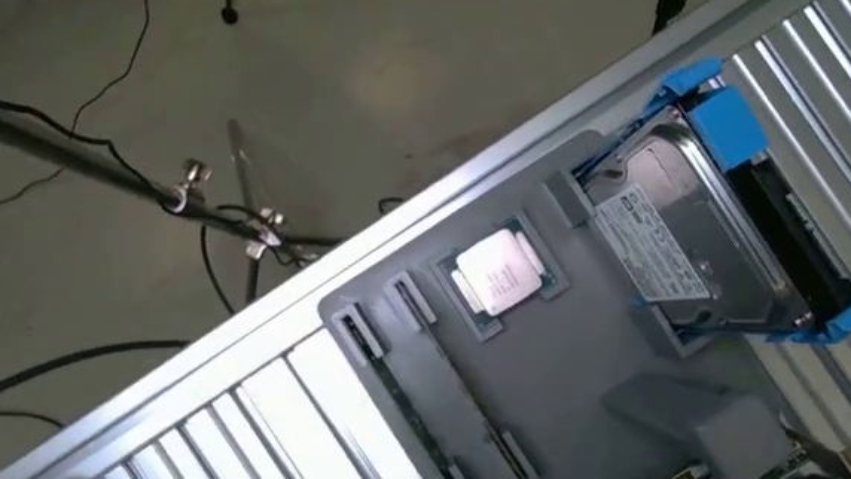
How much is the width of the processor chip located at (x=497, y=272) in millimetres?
50 mm wide.
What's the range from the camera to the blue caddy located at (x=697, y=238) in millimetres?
Roughly 245 mm.
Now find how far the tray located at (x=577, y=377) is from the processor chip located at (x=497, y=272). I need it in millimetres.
Roughly 82 mm.
